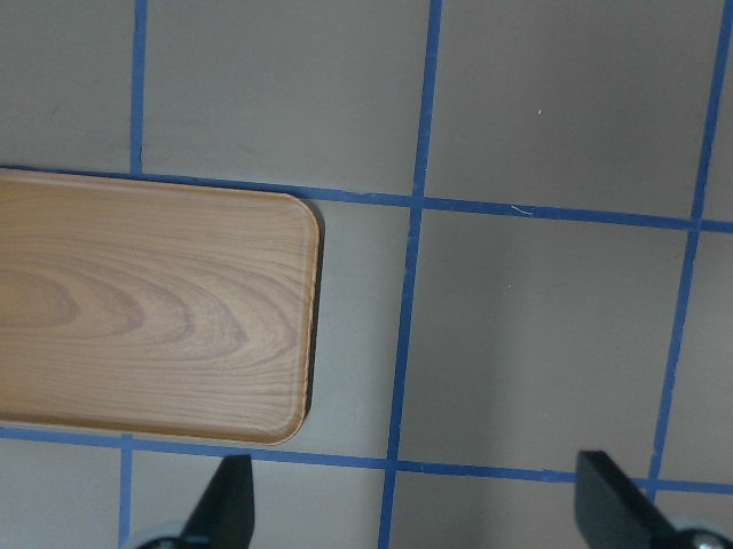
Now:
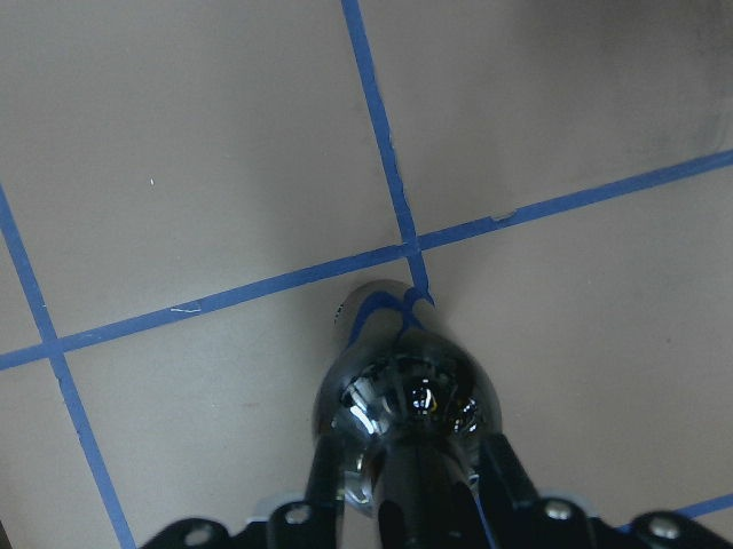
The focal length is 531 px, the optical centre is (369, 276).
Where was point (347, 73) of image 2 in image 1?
[702, 89]
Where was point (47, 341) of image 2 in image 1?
[415, 195]
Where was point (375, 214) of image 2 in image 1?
[679, 192]
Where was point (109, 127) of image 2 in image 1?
[527, 64]
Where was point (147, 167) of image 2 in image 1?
[540, 101]
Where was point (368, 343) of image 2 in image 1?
out of view
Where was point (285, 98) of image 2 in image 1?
[654, 90]
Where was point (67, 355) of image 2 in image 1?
[424, 211]
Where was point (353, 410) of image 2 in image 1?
out of view
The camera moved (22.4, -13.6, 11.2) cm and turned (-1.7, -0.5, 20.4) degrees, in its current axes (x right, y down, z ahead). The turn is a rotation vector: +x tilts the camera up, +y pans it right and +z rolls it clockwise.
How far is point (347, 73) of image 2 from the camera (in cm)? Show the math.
Same point in image 1: (702, 89)
Lens distortion: small
Corrected for the turn = (702, 89) rotated by (1.7, 0.5, -20.4) degrees = (622, -37)
Parallax in x = 622 − 347 = 275 px
Pixels from centre = 622 − 369 = 253 px
Depth = (focal length × move right − pixels from centre × move ahead) / parallax = (531 × 22.4 − 253 × 11.2) / 275 = (11894.4 − 2833.6) / 275 = 9060.8 / 275 = 32.9 cm
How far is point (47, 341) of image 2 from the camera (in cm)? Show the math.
Same point in image 1: (415, 195)
Lens distortion: small
Corrected for the turn = (415, 195) rotated by (1.7, 0.5, -20.4) degrees = (386, 167)
Parallax in x = 386 − 47 = 339 px
Pixels from centre = 386 − 369 = 17 px
Depth = (focal length × move right − pixels from centre × move ahead) / parallax = (531 × 22.4 − 17 × 11.2) / 339 = (11894.4 − 190.4) / 339 = 11704 / 339 = 34.5 cm
